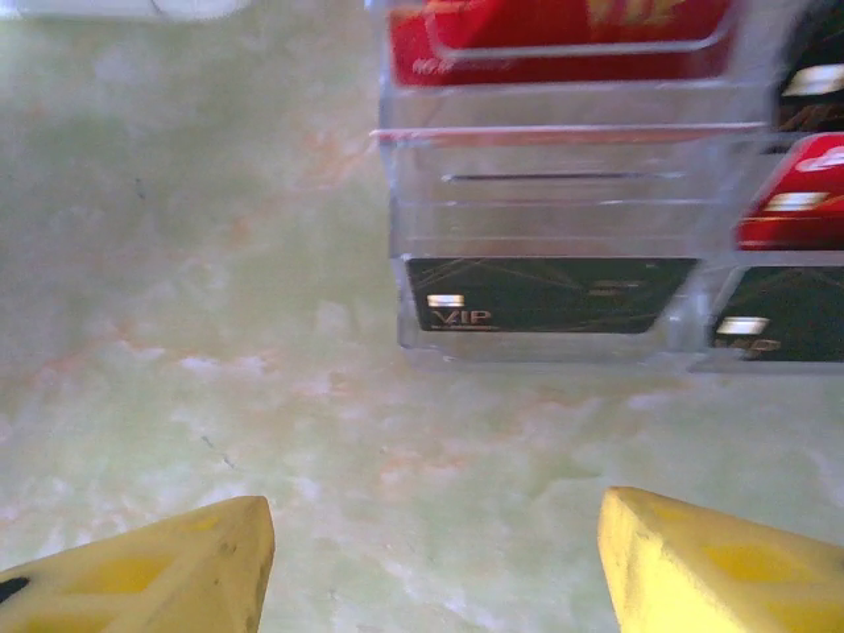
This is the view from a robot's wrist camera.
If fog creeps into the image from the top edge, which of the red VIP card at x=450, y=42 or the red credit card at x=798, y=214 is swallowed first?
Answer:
the red VIP card
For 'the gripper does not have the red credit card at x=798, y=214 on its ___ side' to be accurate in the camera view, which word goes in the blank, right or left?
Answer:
left
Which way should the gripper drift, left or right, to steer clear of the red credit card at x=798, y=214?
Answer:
left
